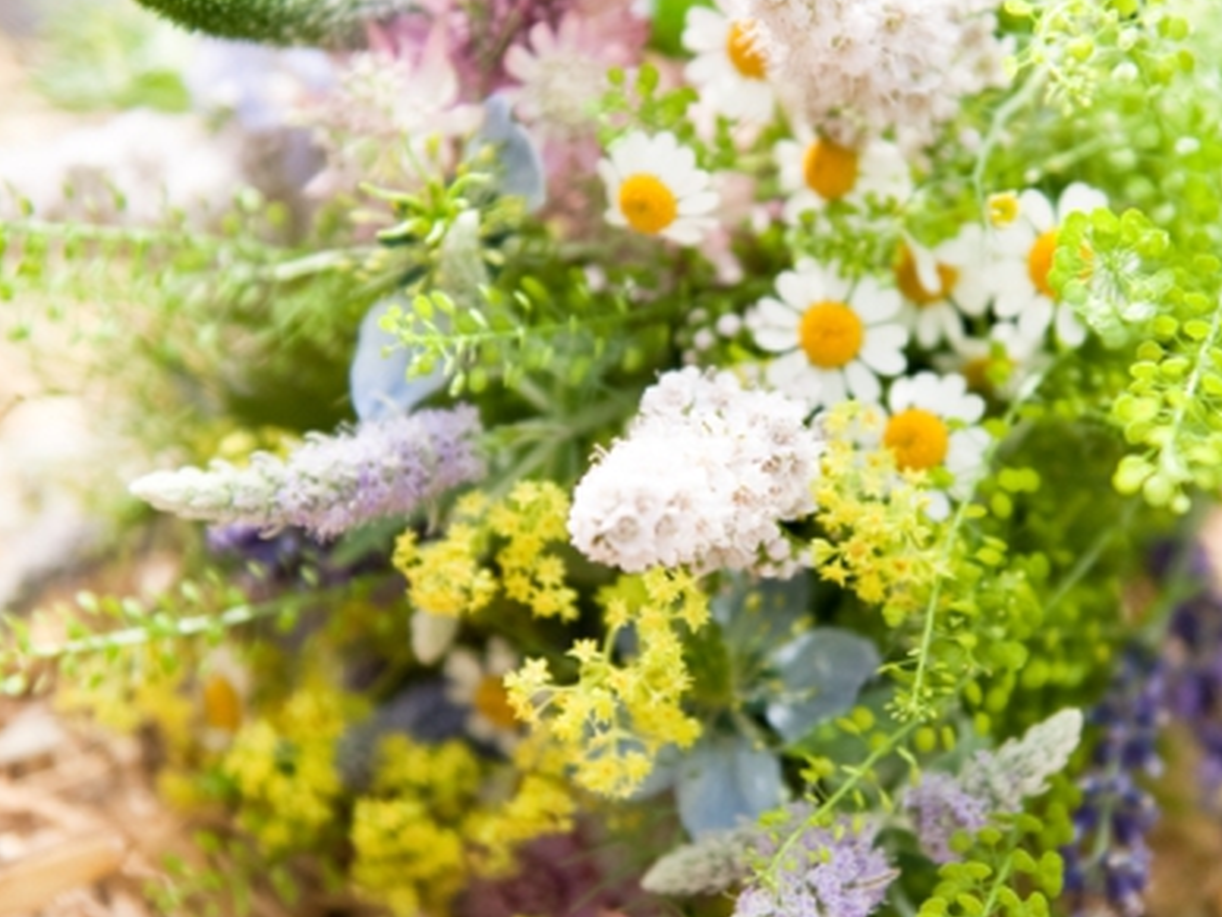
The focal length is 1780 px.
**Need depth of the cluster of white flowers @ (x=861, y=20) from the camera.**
9.6 inches

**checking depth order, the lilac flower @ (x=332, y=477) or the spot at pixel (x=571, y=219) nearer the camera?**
the lilac flower @ (x=332, y=477)

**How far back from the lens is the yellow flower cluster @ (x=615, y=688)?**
9.6 inches

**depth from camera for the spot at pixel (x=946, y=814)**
10.0 inches

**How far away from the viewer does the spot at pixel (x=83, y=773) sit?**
13.6 inches

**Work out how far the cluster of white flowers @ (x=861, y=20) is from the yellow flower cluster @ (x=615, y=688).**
3.9 inches

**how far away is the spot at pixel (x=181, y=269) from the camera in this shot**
11.2 inches

